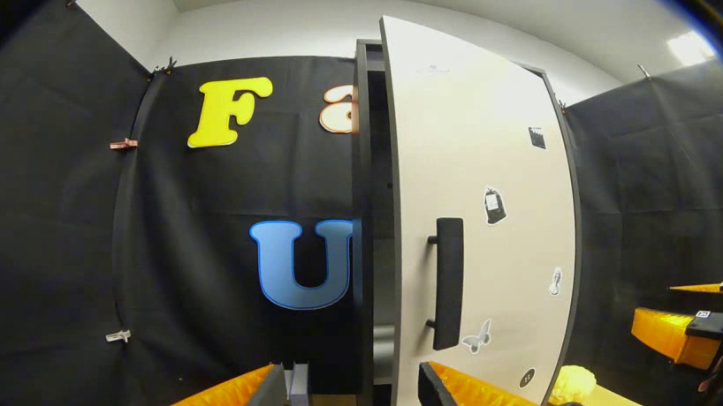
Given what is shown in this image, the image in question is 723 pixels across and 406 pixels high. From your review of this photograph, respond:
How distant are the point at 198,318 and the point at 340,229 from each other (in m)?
0.527

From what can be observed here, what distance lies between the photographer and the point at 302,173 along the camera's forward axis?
0.815 metres

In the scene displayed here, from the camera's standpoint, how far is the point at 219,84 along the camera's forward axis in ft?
2.720

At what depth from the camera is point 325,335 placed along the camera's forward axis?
0.721 meters

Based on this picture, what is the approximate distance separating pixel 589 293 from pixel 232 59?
1641 mm

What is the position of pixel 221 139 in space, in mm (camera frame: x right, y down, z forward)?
(-434, -240, 793)

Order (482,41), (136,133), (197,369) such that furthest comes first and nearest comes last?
1. (482,41)
2. (136,133)
3. (197,369)

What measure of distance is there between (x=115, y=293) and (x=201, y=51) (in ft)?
3.472

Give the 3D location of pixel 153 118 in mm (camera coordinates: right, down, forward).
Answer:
(-718, -365, 756)

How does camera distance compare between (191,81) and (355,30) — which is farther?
(355,30)

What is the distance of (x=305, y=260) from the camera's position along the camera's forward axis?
75.4 centimetres

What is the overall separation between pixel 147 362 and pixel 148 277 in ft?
1.141

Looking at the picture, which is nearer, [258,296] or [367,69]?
[367,69]

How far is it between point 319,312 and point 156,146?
800mm

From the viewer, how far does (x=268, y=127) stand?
83.1cm

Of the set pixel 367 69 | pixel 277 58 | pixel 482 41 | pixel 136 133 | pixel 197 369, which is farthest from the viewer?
pixel 482 41

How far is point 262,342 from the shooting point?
2.265ft

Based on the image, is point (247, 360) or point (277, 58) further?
point (277, 58)

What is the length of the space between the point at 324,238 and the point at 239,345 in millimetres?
448

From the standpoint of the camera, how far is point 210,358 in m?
0.657

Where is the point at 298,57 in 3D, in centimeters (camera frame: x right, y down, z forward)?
(-22.5, -62.3, 91.0)

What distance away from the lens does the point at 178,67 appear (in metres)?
0.817

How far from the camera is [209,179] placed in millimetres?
759
